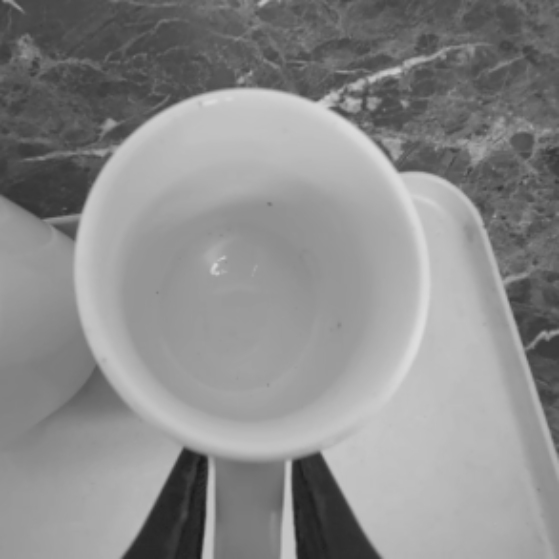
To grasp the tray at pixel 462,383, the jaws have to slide right.
